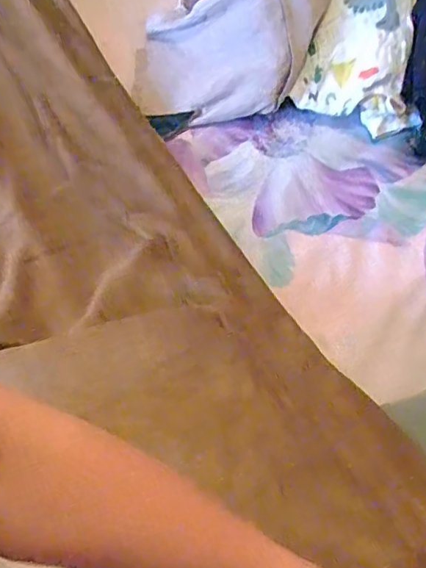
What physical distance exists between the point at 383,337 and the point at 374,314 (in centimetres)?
3.5

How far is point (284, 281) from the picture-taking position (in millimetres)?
708

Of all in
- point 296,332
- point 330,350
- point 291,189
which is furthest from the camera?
point 291,189

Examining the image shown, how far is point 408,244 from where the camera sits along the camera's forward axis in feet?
2.346

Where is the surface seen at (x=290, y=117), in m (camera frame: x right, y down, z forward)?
(0.120, -0.246, 0.805)

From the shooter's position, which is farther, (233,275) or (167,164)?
(167,164)

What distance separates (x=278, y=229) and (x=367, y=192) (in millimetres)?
146

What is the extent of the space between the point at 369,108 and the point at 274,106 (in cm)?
14.1

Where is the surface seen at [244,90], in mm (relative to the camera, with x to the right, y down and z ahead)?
(50, -286, 811)

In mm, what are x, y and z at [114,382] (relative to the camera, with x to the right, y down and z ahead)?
(-103, 105, 525)

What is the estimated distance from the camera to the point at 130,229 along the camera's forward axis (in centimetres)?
73.9

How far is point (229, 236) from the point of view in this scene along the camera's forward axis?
0.742 metres

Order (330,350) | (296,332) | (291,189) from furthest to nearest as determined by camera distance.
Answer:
(291,189), (330,350), (296,332)

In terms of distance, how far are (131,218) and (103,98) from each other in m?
0.230

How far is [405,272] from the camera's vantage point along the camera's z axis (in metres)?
0.698

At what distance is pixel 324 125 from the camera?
0.799 metres

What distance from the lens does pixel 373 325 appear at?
0.675 metres

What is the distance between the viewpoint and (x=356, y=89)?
2.582 ft

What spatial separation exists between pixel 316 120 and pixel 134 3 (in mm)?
482

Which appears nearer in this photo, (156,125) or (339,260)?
(339,260)

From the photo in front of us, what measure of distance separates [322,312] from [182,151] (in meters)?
0.328

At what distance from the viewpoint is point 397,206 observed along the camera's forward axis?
2.445ft
